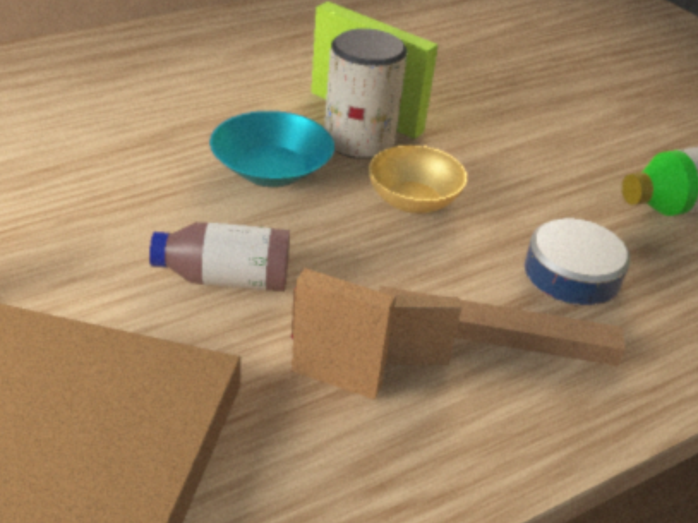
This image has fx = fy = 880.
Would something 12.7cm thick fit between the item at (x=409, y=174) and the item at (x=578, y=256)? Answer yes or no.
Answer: no
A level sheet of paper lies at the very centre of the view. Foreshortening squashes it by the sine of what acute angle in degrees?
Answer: 39°
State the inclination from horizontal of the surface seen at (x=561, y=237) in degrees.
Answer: 0°
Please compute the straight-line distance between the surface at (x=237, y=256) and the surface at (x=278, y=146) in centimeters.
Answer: 22.6cm
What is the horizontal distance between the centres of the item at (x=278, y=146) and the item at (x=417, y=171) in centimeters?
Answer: 14.4cm
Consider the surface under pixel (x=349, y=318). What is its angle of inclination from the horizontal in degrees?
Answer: 90°
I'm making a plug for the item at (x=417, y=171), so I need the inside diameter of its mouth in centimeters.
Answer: 8.9cm
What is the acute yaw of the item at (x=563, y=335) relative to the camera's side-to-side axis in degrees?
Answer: 9°
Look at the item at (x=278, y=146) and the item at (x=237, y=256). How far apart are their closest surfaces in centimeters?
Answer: 8.3cm
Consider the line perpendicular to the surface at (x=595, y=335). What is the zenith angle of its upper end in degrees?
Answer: 1°
